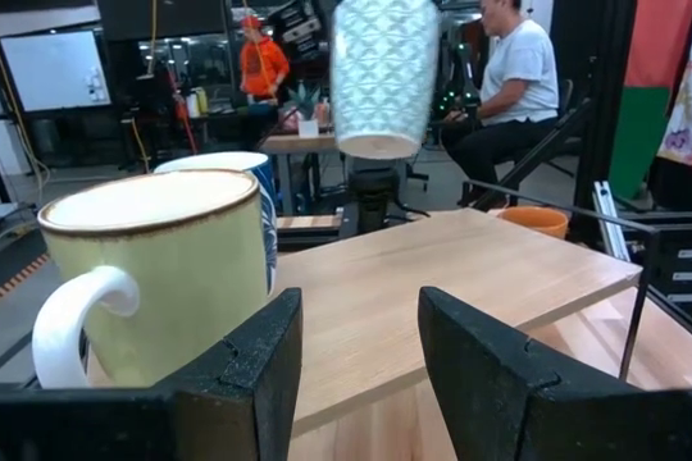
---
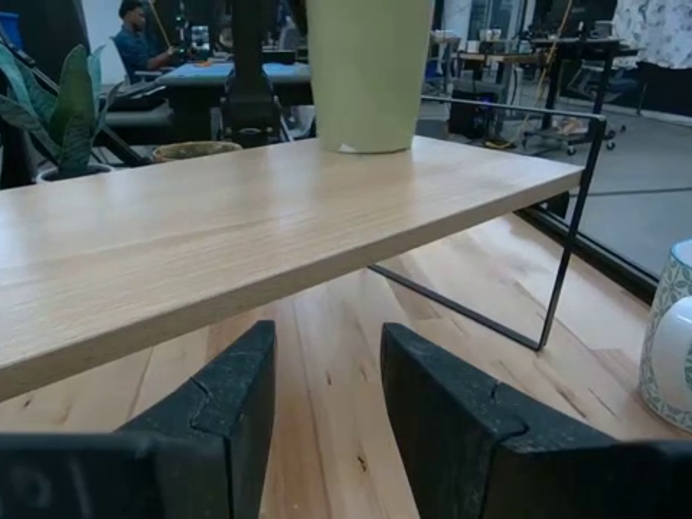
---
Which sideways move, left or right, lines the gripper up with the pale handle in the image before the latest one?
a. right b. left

b

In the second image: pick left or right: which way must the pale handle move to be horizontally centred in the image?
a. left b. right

a

